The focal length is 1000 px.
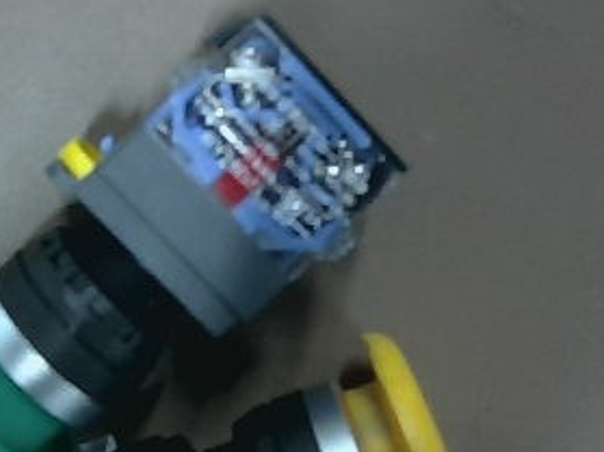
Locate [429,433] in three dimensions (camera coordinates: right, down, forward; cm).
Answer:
(1.9, 3.2, 15.7)

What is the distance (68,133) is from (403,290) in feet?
0.222

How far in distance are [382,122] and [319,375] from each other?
48mm

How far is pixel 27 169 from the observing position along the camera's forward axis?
177mm

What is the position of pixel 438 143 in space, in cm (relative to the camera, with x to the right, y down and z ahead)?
(2.4, -1.5, 18.3)

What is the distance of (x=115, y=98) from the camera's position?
0.176m

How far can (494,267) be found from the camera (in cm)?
18.8

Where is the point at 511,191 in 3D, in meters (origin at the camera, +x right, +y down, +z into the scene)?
(0.038, -0.006, 0.185)

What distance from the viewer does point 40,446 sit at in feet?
0.525

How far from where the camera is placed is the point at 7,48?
6.82 inches

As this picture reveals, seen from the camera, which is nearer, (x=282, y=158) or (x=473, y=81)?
(x=282, y=158)

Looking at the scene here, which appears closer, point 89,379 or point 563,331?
point 89,379

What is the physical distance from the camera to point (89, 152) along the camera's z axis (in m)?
0.154

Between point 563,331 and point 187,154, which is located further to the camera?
point 563,331

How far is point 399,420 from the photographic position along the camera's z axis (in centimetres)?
15.6

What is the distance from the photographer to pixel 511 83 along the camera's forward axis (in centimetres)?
18.2

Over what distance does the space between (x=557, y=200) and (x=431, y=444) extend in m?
0.055

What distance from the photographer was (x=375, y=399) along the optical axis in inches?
6.49

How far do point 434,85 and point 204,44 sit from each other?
0.136 ft

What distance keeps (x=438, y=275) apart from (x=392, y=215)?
0.046 ft
